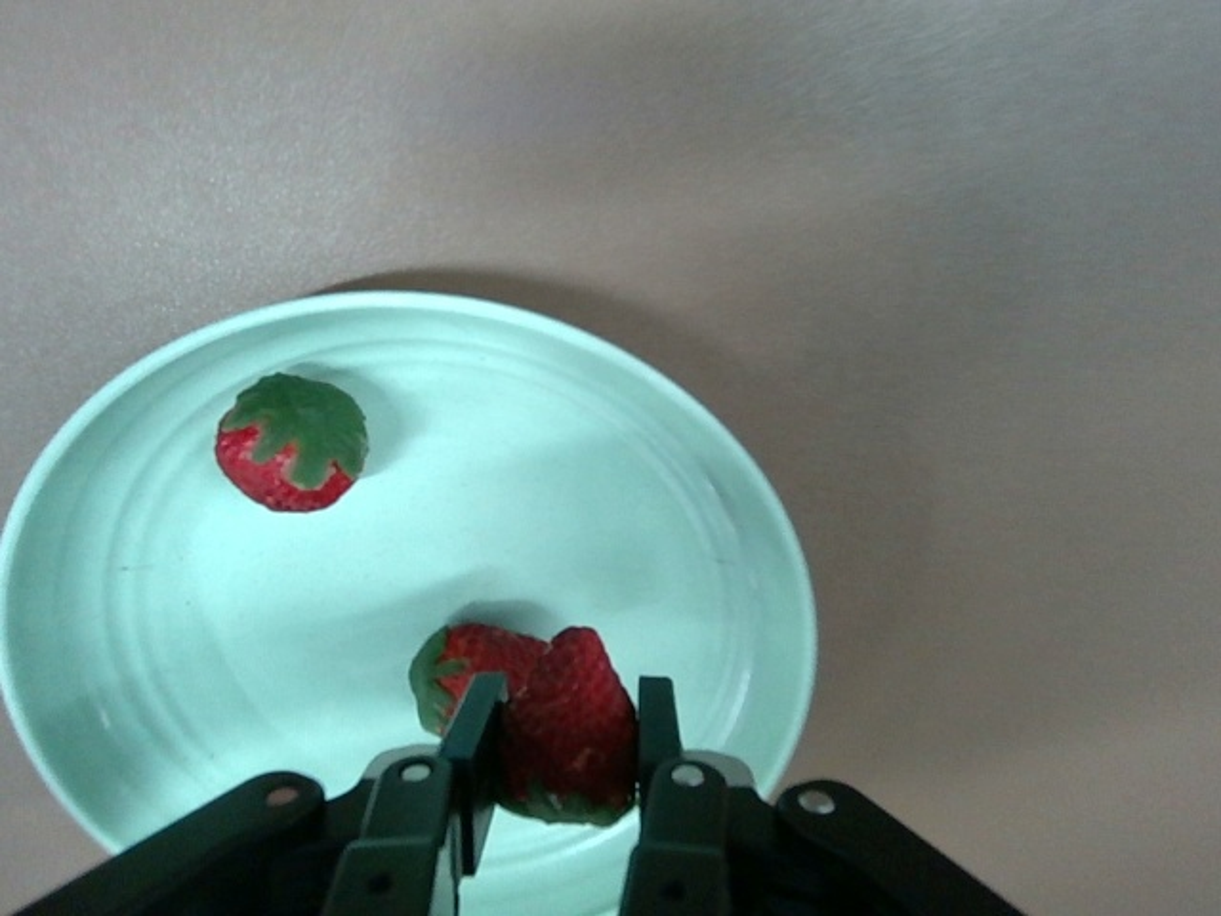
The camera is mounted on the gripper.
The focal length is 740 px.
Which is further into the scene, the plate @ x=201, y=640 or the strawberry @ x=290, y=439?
The plate.
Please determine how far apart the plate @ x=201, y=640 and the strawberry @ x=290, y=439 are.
8.2 centimetres.
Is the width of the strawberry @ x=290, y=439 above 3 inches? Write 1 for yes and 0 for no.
0
